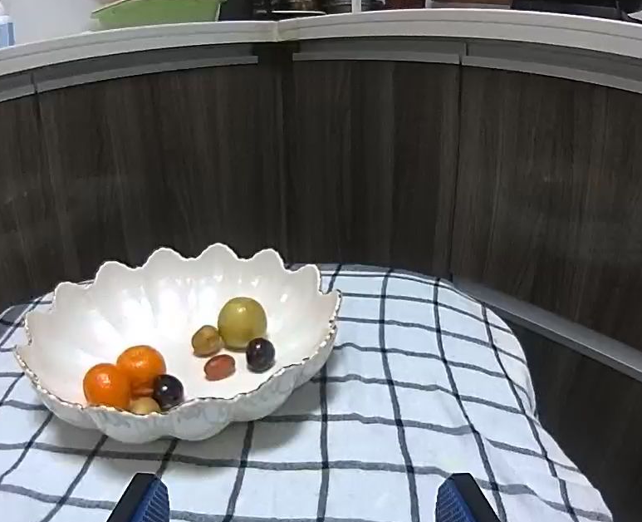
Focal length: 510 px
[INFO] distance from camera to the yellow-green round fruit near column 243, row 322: 18.0 in
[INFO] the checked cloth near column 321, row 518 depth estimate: 11.5 in
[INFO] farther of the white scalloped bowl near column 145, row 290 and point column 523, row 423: the white scalloped bowl near column 145, row 290
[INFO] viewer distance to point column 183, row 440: 14.3 in
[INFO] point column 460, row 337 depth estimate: 19.2 in
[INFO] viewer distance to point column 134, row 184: 30.3 in
